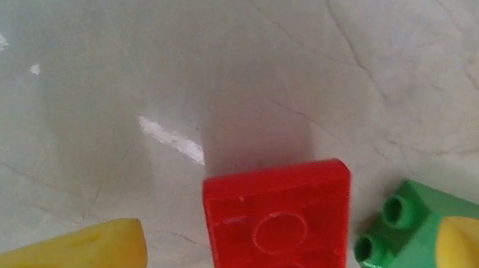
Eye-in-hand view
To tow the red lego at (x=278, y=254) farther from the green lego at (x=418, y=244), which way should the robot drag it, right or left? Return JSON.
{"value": "left"}
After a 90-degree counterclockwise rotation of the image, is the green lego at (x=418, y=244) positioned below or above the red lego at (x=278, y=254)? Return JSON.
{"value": "above"}
